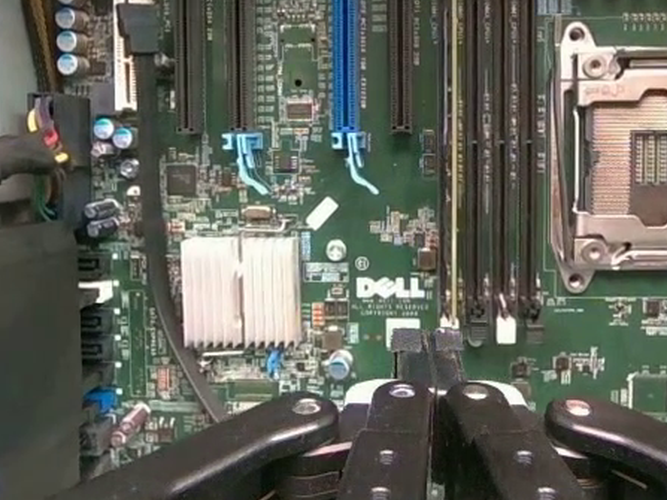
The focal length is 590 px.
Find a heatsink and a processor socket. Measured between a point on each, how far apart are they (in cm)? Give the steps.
Heatsink: pixel (239, 293), depth ~ 22.8 cm
Processor socket: pixel (649, 151), depth ~ 22.4 cm
Difference across the image ~ 16.7 cm
Depth difference = 22.8 - 22.4 = 0.4 cm
Distance = sqrt(difference across the image**2 + depth difference**2) = sqrt(16.7**2 + 0.4**2) = 16.7 cm
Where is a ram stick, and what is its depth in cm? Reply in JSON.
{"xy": [451, 124], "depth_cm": 21.8}
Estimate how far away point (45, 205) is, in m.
0.21
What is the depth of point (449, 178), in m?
0.23
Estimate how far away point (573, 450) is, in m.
0.10
